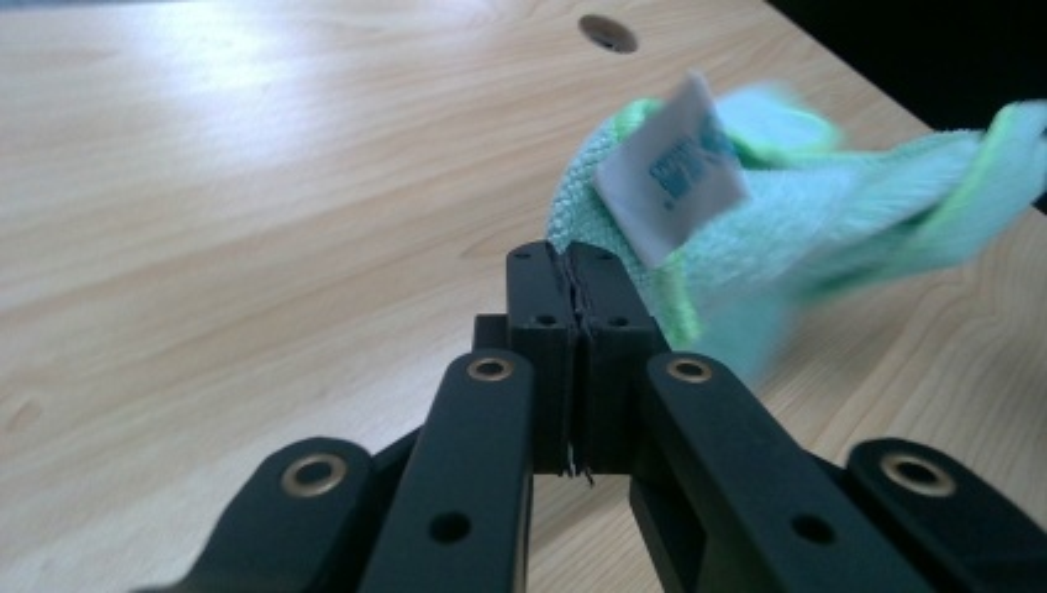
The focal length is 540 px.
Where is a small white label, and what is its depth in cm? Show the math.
Position in the image: (667, 181)
Opposite edges: (616, 215), (722, 131)
Size in the image = √((722 - 616)² + (215 - 131)²) = 135 px
True size ≈ 2.7 cm
Distance = focal length · true size / size in the image = 540 · 2.7 / 135 = 10.8 cm
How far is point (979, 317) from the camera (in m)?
0.329
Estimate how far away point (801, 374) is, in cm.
25.7
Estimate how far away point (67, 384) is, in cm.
16.8
